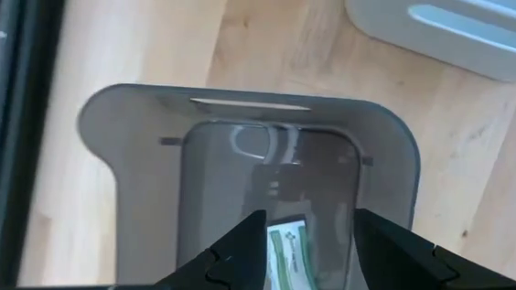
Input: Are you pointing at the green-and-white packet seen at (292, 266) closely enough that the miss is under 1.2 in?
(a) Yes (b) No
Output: b
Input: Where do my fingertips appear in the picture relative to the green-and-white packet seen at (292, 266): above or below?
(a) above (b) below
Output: a
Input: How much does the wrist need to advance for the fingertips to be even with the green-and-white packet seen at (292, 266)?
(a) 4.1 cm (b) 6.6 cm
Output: b
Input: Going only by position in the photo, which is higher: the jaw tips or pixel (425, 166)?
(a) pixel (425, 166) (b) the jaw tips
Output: a
